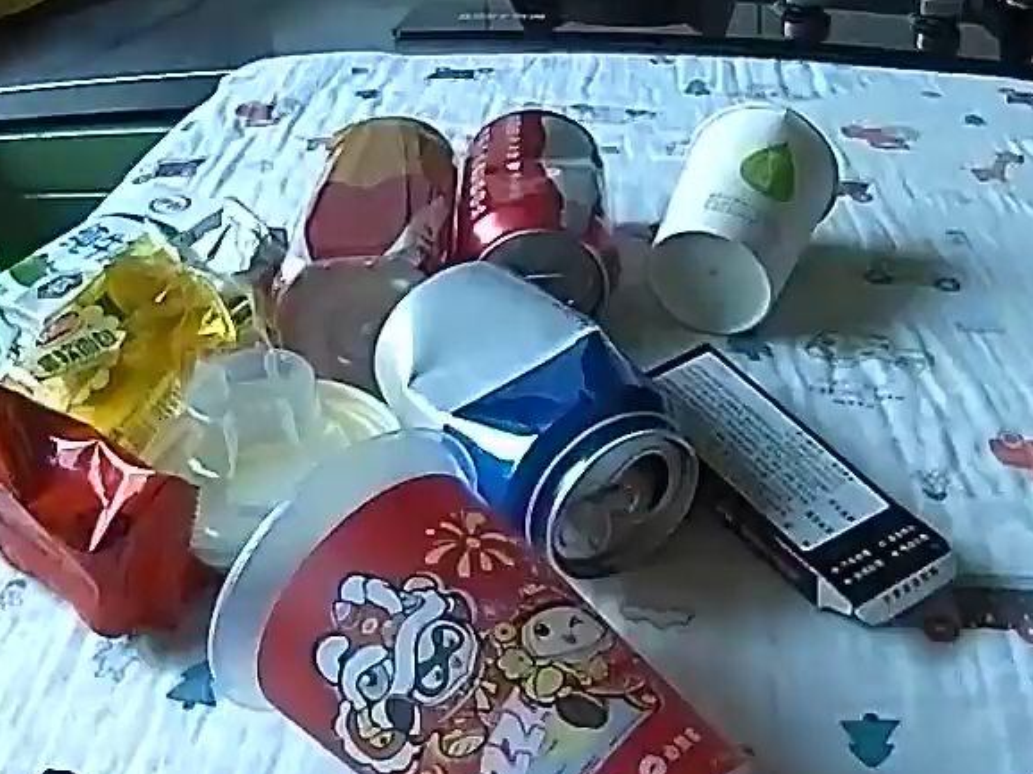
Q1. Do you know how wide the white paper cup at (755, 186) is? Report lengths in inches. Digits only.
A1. 2.2

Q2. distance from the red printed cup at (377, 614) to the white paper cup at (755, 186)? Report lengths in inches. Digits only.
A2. 10.1

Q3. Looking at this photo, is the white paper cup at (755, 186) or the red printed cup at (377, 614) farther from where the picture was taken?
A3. white paper cup

